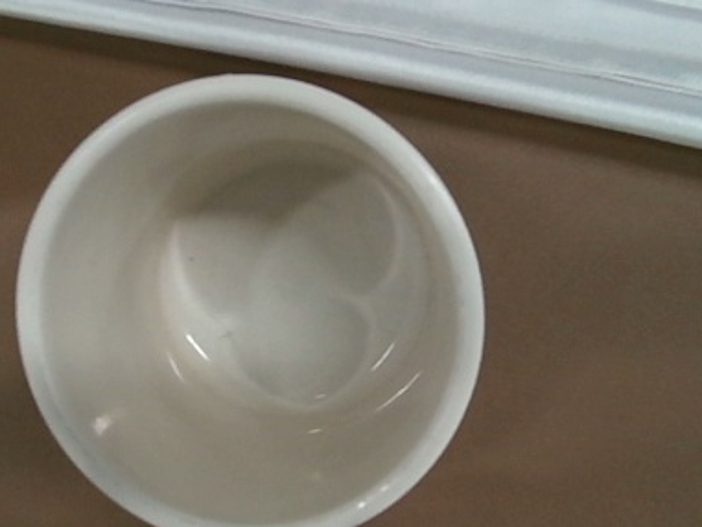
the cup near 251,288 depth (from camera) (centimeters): 20.0
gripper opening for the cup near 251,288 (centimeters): 9.2
